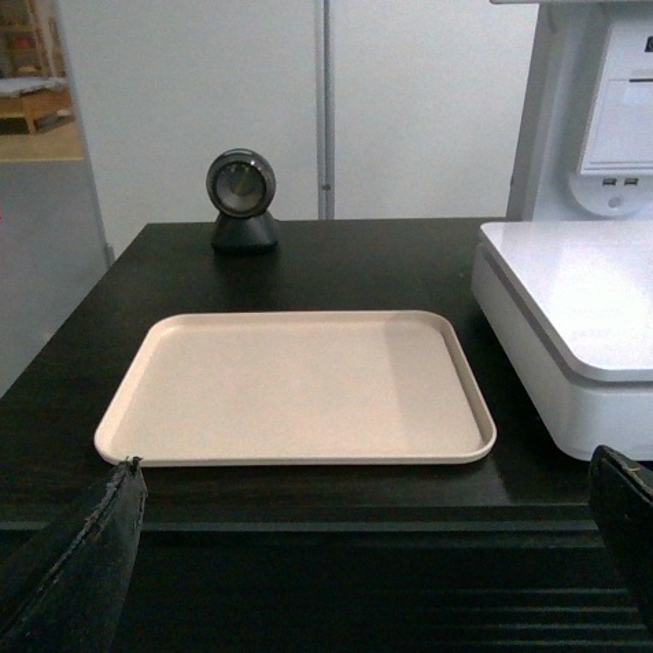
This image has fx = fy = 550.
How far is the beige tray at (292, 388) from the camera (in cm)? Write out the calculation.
Real span ≈ 30.0 cm
Edge pixels: (118, 390), (476, 386)
Apparent span = √((476 − 118)² + (390 − 386)²) = 358 px
Distance from the camera = focal length × real span ÷ apparent span = 550 × 30.0 ÷ 358 = 46.1 cm
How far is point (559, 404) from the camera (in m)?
0.38
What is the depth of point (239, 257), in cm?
74.1
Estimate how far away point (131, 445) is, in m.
0.42
